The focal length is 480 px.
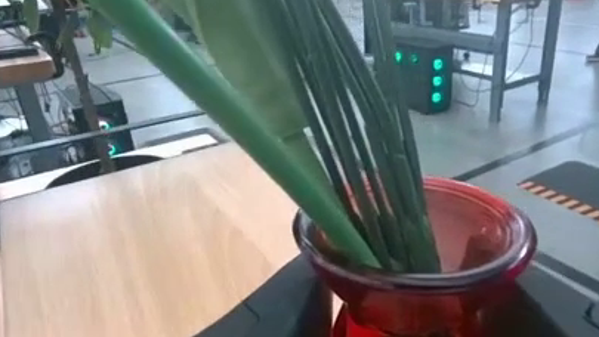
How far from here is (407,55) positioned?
11.642 feet

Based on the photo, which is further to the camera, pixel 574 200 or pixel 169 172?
pixel 574 200

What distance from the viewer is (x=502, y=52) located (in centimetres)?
318.3

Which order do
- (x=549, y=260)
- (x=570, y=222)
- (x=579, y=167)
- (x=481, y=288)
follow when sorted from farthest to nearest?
(x=579, y=167), (x=570, y=222), (x=549, y=260), (x=481, y=288)

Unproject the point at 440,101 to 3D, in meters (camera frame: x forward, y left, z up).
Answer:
(3.455, -1.033, 0.494)

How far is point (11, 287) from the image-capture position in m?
0.261

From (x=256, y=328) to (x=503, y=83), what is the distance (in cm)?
353.7

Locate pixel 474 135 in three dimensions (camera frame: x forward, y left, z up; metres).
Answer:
(2.981, -1.118, 0.214)

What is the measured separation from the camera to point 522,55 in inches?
138.55

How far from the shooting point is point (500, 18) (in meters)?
3.088

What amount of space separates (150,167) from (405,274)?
0.340 m

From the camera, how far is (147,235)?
0.291m

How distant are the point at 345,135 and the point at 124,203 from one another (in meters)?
0.281

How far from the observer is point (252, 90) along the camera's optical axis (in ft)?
0.263

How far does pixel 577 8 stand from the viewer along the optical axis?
3861mm

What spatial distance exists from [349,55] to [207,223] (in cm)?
23.3

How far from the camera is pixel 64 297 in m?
0.245

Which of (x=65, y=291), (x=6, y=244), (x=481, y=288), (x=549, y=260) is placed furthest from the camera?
(x=549, y=260)

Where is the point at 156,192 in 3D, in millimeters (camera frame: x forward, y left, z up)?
(344, 97, -17)

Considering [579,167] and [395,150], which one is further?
[579,167]

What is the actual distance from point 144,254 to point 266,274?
0.073 metres

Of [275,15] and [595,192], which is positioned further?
[595,192]
